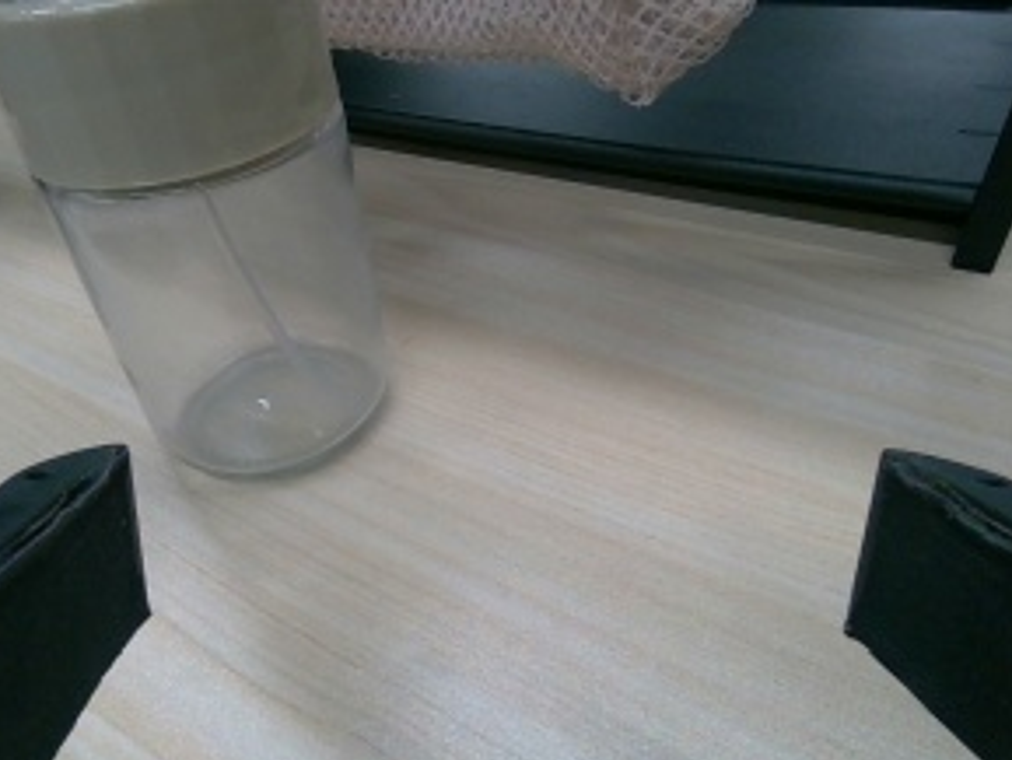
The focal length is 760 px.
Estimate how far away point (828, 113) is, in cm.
26.3
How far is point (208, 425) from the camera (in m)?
0.17
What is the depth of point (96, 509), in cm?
8.3
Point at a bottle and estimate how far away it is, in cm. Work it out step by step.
Pixel: (208, 246)
Edge pixels: (67, 247), (357, 196)
Apparent size = sqrt((357 - 67)^2 + (247 - 196)^2) = 294 px
Real size: about 5.9 cm
Distance from the camera = focal length * real size / apparent size = 760 * 5.9 / 294 = 15.3 cm
